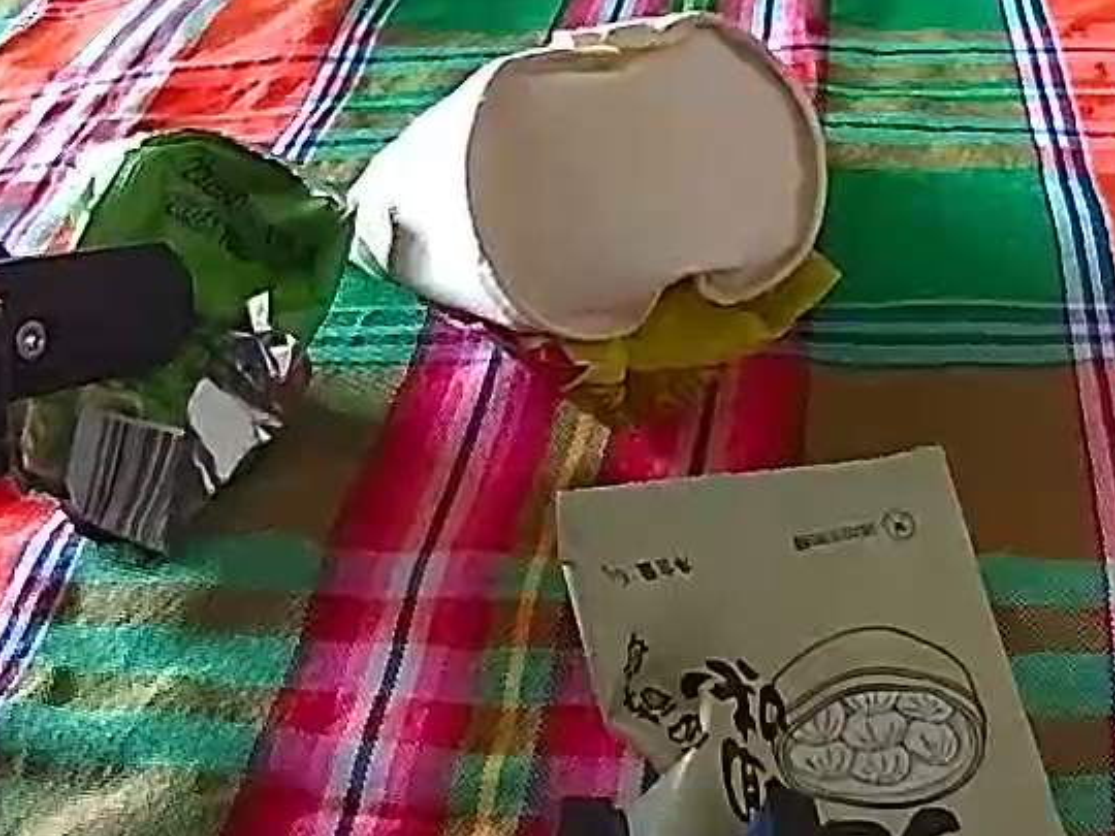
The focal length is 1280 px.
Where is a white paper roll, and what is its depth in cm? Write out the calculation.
Location: (601, 193)
Edges: (540, 46), (629, 336)
Span in pixels = sqrt((629 - 540)^2 + (336 - 46)^2) = 303 px
Actual span: about 3.9 cm
Distance from the camera = focal length * actual span / span in pixels = 1280 * 3.9 / 303 = 16.5 cm
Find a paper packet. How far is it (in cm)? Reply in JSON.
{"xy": [829, 667], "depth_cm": 14.9}
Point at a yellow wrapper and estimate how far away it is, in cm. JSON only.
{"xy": [705, 327], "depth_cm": 16.6}
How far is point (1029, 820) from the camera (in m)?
0.140
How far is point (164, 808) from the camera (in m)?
0.152
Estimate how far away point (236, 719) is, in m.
0.161
